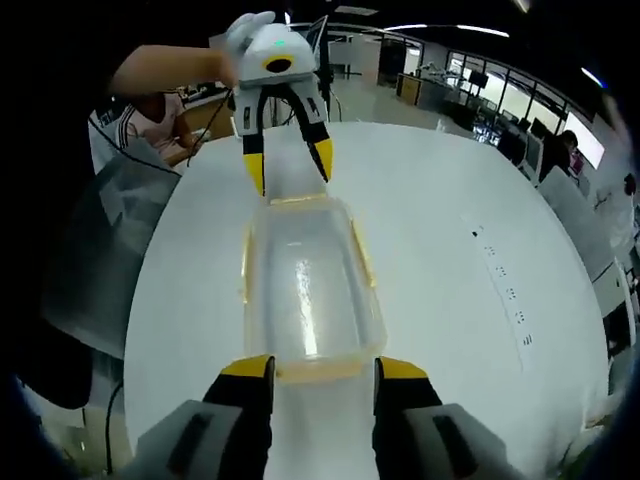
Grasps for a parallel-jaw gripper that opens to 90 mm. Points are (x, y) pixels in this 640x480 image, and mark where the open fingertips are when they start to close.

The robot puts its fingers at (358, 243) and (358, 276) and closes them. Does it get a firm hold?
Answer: No

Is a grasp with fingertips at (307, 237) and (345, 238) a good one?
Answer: No

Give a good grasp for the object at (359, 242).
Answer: [[342, 258], [370, 251]]

